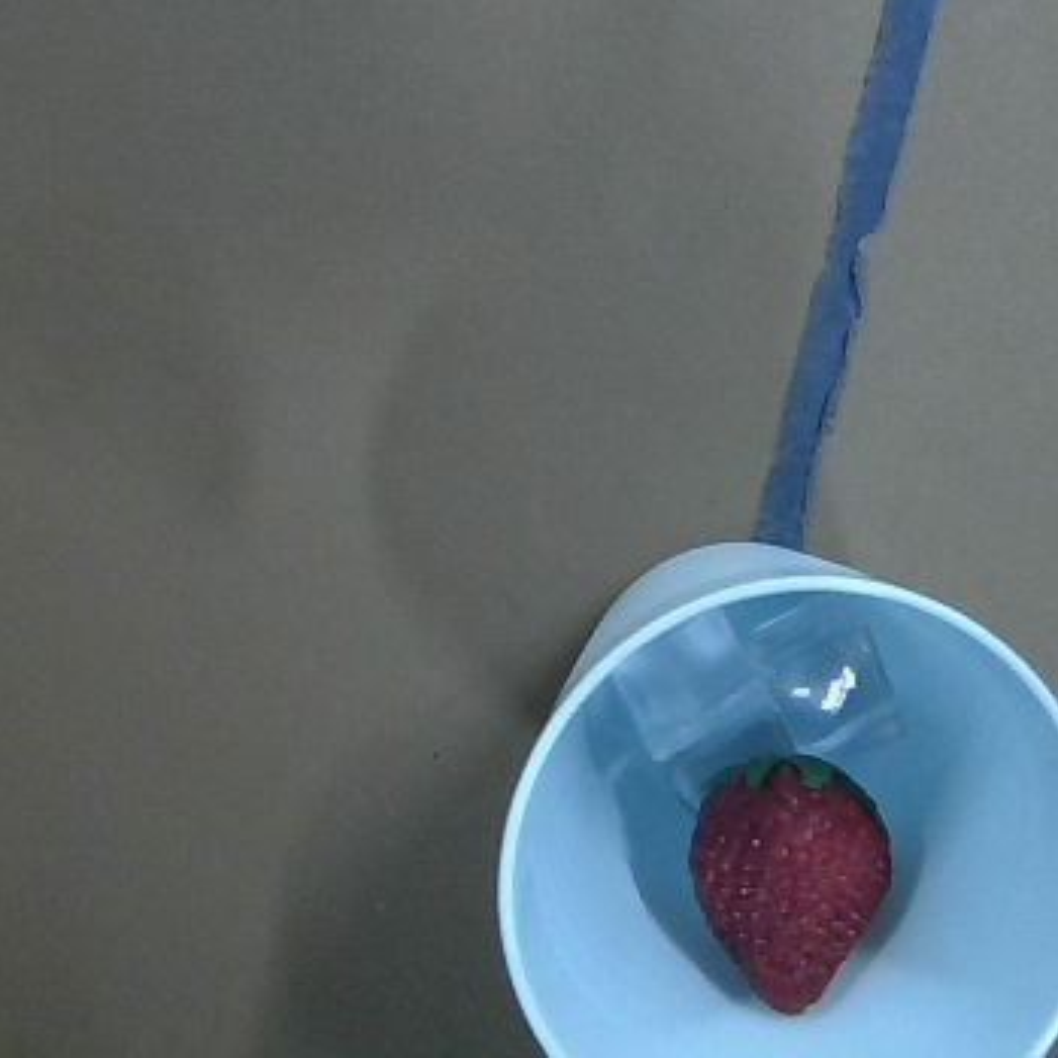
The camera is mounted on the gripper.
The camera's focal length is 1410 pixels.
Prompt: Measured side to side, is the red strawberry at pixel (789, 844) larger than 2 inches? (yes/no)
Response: no

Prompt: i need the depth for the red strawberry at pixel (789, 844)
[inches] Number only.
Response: 9.2

